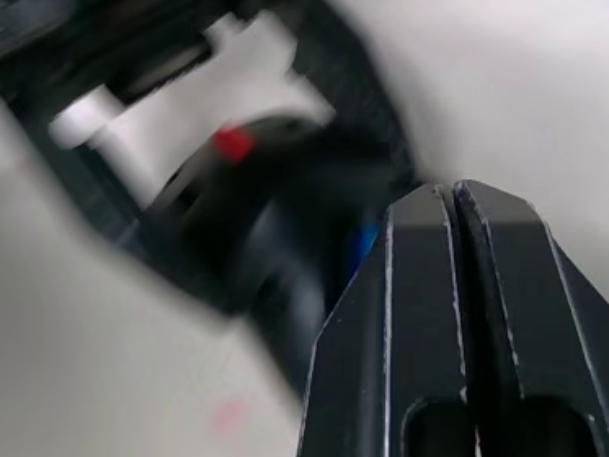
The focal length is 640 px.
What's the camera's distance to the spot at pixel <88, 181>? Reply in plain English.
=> The distance from the camera to the spot at pixel <88, 181> is 15 cm.
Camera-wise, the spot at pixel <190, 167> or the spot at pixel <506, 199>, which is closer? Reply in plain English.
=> Between the spot at pixel <506, 199> and the spot at pixel <190, 167>, the nearer to the camera turns out to be the spot at pixel <506, 199>.
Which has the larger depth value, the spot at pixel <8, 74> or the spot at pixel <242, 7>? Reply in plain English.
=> Depth comparison of the spot at pixel <8, 74> and the spot at pixel <242, 7>: the farther is the spot at pixel <242, 7>.
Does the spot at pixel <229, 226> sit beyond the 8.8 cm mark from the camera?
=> Yes
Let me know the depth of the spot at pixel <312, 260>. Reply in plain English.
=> Looking through the camera, the spot at pixel <312, 260> is about 14 cm away.
